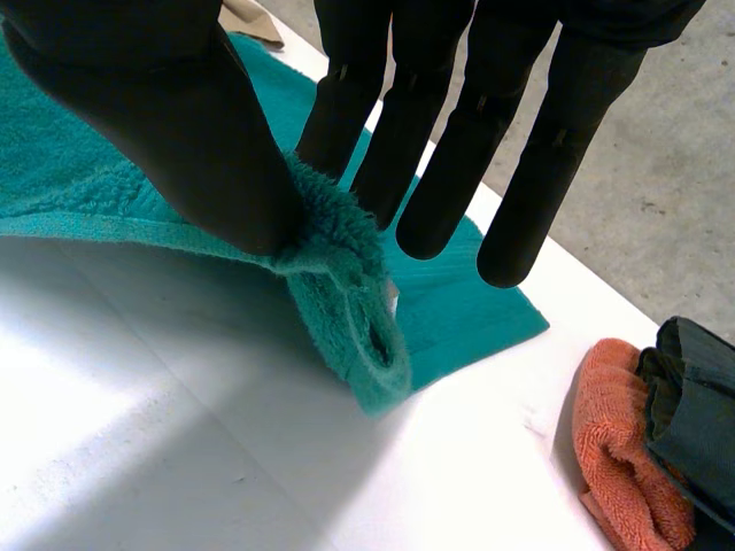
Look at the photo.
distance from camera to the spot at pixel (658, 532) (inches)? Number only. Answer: 9.3
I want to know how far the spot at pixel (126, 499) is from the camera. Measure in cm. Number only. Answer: 15.7
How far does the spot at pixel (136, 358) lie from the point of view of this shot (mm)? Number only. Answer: 188
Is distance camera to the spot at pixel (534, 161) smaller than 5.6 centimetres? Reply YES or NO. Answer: NO
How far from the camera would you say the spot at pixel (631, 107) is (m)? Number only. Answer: 0.536
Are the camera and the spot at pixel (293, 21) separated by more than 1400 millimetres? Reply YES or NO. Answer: NO
